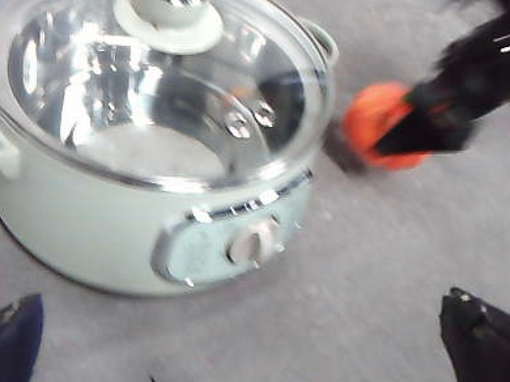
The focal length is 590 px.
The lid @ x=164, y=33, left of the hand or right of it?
The answer is left.
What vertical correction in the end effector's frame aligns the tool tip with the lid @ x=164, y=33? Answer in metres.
The gripper should go 0.034 metres up.
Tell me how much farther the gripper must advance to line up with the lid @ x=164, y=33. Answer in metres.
The lid @ x=164, y=33: 0.265 metres.
